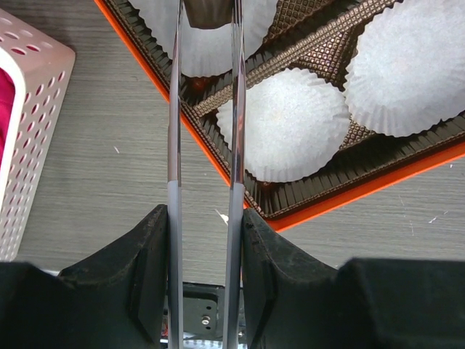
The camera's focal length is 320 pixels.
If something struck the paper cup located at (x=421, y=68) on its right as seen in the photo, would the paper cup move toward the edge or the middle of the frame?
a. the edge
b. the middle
b
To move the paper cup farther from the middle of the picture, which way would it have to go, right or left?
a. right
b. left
a
